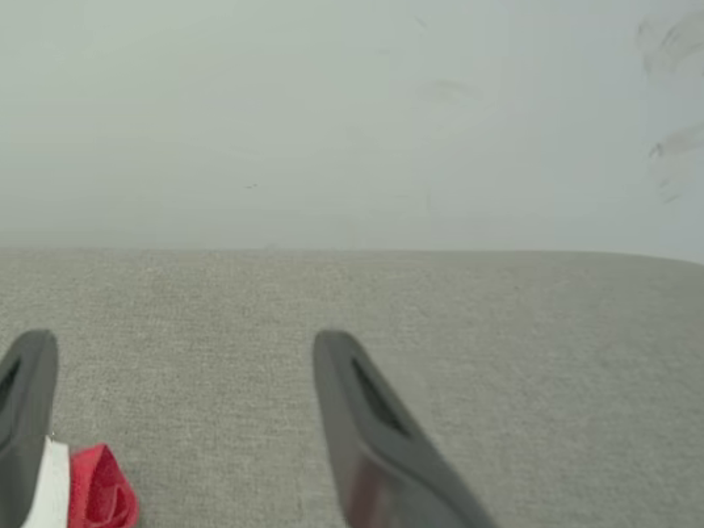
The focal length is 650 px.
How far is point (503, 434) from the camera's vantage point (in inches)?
12.16

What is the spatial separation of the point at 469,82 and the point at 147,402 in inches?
16.66

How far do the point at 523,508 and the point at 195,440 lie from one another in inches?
5.33

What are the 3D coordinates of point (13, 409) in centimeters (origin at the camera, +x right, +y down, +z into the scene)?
(-4.6, 2.0, 8.0)

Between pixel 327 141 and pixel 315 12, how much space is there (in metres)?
0.109

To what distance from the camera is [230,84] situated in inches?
22.31

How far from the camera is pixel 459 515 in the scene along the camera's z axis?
0.076 meters

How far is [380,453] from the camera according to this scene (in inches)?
3.26

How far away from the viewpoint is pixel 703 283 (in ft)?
1.580

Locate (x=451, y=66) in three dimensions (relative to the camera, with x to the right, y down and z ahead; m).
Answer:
(0.078, -0.165, 0.590)

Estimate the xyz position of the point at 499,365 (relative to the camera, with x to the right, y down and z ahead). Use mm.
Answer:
(73, 52, 354)

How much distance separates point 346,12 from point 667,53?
0.265 m

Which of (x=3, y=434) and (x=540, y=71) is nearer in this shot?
(x=3, y=434)

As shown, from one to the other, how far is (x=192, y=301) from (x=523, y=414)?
0.610 ft

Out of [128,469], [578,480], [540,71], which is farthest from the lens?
[540,71]

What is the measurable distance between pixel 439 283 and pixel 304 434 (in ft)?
0.579

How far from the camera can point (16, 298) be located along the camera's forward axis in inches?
14.16

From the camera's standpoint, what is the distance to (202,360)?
0.322m

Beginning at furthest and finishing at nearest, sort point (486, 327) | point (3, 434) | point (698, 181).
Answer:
point (698, 181), point (486, 327), point (3, 434)

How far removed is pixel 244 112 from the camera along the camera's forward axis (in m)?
0.579

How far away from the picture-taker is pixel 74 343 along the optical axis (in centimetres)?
32.1

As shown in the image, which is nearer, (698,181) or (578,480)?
(578,480)

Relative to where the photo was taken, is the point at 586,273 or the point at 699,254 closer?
the point at 586,273
